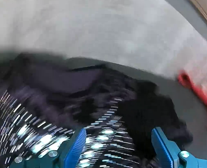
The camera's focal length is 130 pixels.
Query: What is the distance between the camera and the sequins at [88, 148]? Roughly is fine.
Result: Approx. 7 inches.
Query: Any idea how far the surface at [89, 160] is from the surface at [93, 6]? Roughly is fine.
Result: Approx. 12 inches.
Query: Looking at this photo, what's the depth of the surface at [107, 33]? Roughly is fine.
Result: Approx. 12 inches.
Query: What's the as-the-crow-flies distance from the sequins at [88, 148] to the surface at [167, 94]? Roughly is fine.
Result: Approx. 12 inches.
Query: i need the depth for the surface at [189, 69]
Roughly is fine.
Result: Approx. 19 inches.
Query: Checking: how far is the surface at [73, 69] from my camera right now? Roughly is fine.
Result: Approx. 11 inches.
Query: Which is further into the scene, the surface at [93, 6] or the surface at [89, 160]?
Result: The surface at [93, 6].
